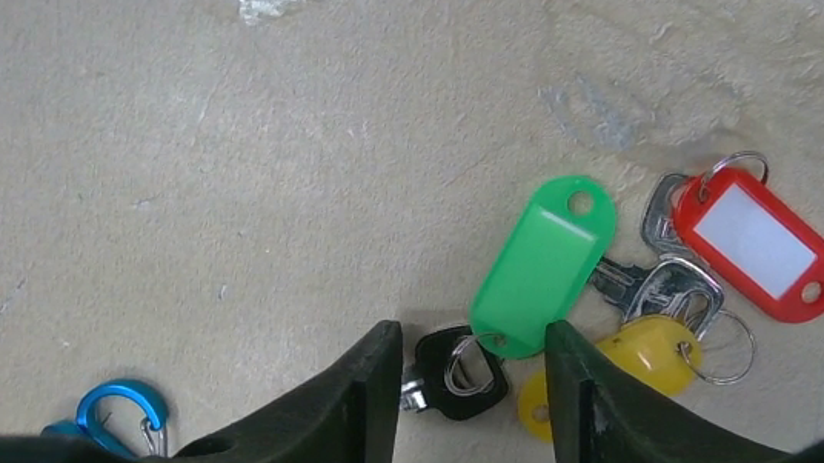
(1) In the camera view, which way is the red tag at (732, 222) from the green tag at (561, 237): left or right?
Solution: Right.
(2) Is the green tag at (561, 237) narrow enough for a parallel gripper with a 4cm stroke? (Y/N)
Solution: Y.
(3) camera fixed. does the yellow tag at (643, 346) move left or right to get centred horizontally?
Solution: Left.
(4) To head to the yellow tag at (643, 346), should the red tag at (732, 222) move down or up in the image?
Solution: Down.
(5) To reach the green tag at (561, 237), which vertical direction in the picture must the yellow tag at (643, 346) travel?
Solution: Up.
